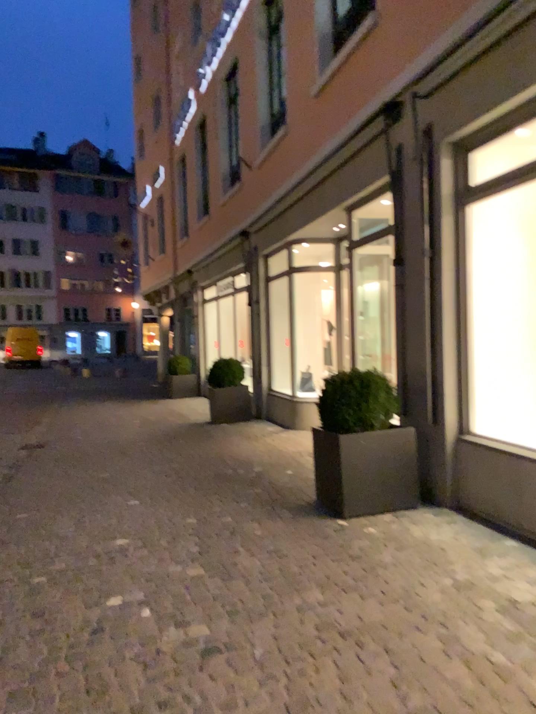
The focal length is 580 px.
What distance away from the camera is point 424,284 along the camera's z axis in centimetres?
445

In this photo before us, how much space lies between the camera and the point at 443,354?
4.22 meters

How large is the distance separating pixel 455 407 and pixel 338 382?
2.83ft

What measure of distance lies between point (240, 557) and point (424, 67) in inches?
138

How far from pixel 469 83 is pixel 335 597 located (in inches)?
129

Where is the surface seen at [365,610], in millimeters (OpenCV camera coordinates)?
(456, 1209, 2699)

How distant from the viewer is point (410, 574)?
10.0 ft

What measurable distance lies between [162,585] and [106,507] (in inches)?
67.2

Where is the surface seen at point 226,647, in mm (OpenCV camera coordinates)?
(-172, 1258, 2467)

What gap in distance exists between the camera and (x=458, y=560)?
3.22 m

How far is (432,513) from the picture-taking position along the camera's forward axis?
13.4 ft

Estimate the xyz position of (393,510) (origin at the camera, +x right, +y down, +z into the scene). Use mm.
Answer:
(915, 1164, 4219)

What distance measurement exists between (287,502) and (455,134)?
2951 millimetres

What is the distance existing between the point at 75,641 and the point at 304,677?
3.53 feet

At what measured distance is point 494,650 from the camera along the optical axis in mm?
2309

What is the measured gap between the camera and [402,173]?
4.68 metres

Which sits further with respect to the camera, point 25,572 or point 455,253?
point 455,253

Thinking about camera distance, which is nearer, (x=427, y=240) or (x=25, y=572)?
(x=25, y=572)

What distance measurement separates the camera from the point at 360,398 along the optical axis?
428 cm

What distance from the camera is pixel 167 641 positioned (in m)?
2.55
